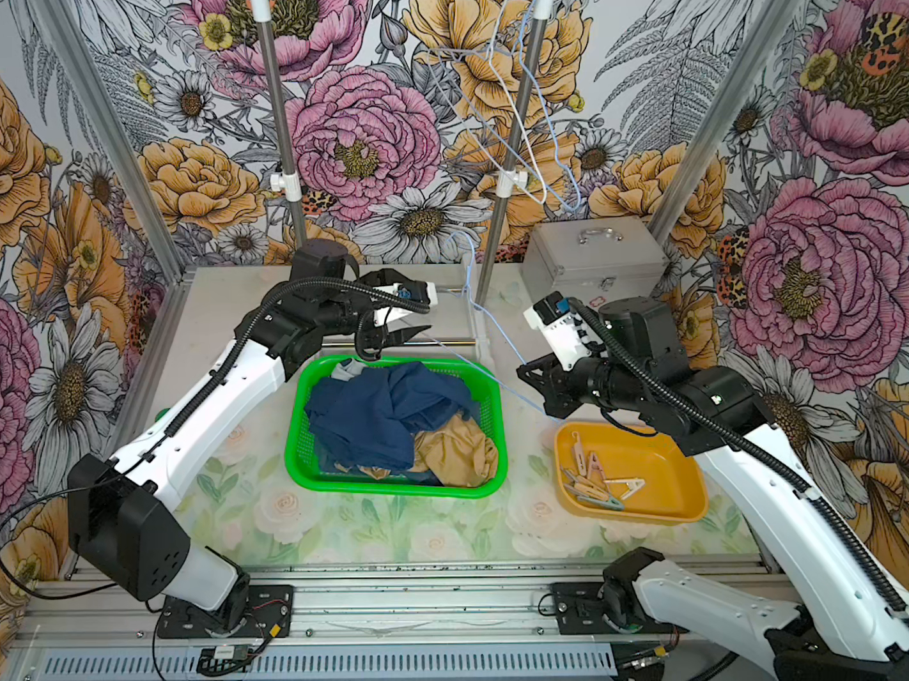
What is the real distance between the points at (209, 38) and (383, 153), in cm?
38.1
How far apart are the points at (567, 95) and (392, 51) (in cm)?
35.1
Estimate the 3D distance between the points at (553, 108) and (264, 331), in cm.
75.3
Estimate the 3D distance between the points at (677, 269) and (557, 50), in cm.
57.2
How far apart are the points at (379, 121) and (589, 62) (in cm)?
40.5
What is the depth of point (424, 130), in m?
0.994
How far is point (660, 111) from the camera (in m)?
0.967
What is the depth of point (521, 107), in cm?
73.0
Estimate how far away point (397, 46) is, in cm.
87.2
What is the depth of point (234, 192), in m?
1.107
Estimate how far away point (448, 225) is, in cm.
118.1
